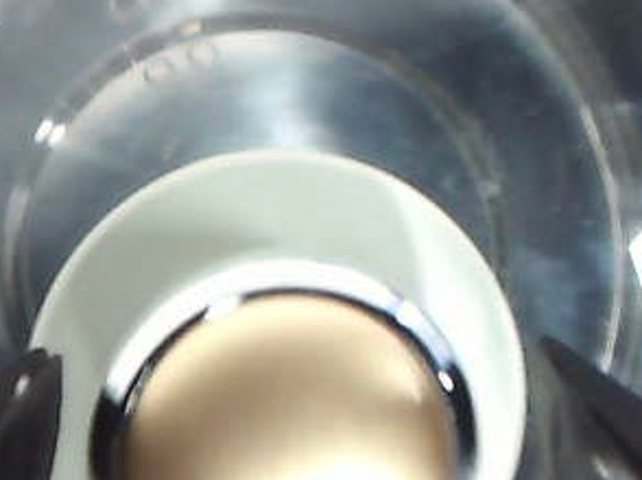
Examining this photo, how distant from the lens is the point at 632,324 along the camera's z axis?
0.270 m

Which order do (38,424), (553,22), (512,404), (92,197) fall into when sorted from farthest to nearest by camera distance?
(92,197), (553,22), (512,404), (38,424)

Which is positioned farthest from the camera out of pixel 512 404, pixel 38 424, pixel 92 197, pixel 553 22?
pixel 92 197

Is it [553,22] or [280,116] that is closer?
[553,22]

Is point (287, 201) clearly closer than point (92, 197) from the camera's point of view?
Yes

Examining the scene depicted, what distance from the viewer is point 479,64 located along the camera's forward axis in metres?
0.263

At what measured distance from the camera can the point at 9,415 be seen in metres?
0.108

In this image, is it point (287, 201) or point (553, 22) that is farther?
point (553, 22)

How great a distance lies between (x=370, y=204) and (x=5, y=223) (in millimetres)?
160

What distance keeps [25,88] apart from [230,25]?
5.6cm

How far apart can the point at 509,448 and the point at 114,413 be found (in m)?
0.060

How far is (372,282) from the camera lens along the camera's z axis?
0.389ft

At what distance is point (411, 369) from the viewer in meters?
0.118

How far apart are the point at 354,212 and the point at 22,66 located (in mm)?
138

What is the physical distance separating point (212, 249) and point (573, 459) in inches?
1.91

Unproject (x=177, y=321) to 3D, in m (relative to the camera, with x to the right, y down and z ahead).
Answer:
(-0.017, 0.009, 0.116)

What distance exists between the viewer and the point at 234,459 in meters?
0.117

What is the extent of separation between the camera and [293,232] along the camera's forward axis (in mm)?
126

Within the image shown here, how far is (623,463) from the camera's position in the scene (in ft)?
0.328

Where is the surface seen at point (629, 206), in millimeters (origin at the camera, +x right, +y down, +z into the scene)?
(82, -9, 267)

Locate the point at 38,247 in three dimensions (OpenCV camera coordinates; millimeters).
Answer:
(-76, 2, 266)

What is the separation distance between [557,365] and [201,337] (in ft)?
0.139

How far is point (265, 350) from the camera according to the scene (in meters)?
0.116
